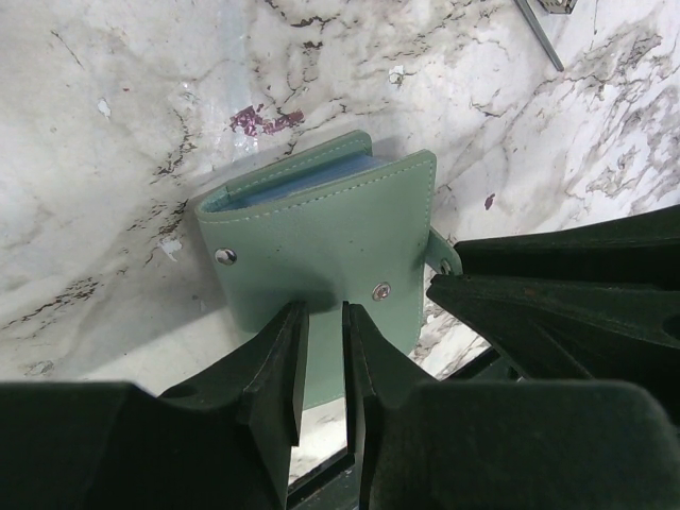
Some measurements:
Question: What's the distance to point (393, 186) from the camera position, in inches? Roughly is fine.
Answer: About 6 in.

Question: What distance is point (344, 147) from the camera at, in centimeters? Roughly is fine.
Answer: About 15 cm.

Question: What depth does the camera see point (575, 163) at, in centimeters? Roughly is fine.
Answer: About 28 cm.

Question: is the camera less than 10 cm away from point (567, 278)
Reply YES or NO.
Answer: NO.

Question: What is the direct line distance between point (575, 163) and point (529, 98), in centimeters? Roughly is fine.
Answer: About 9 cm.

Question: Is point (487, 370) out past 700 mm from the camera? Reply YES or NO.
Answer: NO.

